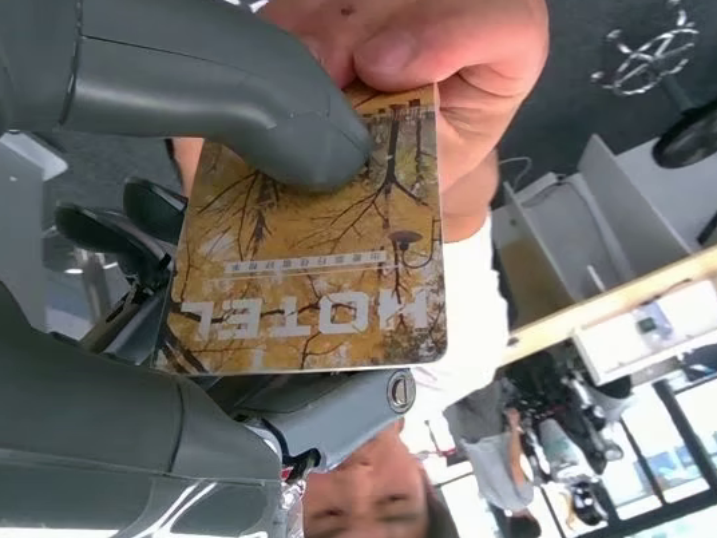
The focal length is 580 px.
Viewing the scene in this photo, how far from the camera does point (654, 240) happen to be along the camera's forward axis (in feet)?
7.413

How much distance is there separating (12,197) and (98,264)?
1.641 ft

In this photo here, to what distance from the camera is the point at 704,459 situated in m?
5.314

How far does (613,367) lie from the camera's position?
2360mm

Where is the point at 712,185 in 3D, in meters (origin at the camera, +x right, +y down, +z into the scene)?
(1.468, -0.348, 2.367)

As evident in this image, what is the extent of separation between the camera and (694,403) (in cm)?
549.3

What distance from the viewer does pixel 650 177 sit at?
2.469 meters

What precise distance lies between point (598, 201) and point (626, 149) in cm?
28.1

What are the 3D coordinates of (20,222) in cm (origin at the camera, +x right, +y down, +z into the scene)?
(-82.8, -11.3, 140.5)

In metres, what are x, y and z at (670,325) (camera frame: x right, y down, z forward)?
(1.283, 0.233, 2.351)

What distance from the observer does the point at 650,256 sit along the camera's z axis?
7.544ft

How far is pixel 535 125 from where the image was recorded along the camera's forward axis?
2310 millimetres

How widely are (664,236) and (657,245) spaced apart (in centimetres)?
5.8

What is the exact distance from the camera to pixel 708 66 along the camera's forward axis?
7.431ft

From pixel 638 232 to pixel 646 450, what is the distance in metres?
4.005

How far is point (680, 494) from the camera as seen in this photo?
530.4 centimetres
